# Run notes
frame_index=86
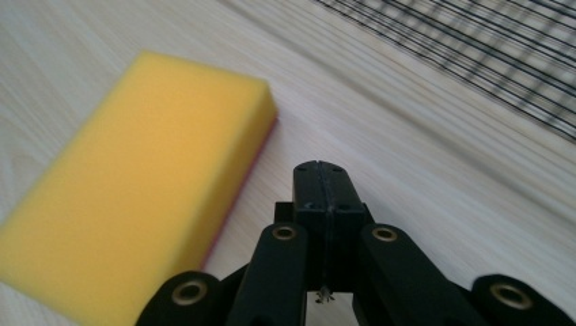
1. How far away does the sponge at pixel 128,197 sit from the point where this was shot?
11.6 centimetres
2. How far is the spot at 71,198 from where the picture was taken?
11.8 centimetres
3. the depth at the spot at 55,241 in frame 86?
11.2 centimetres
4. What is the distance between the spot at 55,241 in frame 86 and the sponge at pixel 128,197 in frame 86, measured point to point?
3.1 centimetres
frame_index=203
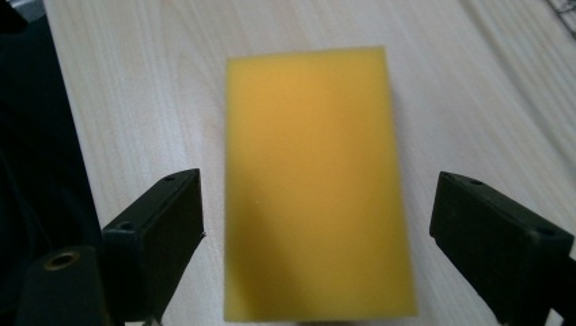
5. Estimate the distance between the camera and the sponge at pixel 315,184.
11.7 centimetres
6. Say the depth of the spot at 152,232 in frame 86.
10.9 centimetres
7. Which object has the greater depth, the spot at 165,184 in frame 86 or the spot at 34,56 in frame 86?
the spot at 34,56 in frame 86
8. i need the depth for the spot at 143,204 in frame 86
11.4 centimetres
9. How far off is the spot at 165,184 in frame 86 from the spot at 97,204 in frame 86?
2.8 centimetres
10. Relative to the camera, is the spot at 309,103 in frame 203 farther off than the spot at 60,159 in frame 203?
no
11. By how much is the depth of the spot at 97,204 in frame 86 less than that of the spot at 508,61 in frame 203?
3.3 centimetres
